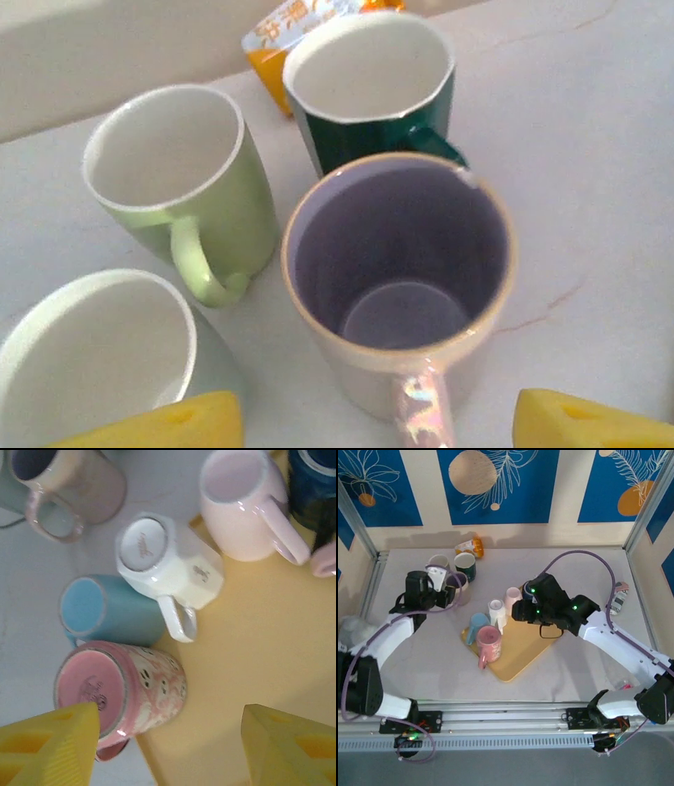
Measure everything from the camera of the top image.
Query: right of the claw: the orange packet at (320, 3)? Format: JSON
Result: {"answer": false}
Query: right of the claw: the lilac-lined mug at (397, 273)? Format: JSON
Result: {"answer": true}
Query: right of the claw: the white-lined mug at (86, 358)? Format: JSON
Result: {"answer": false}
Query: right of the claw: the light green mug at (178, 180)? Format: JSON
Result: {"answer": false}
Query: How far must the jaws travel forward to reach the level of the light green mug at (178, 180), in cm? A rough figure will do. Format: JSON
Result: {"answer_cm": 19}
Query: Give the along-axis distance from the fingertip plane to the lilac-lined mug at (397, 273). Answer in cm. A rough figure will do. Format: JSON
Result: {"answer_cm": 17}
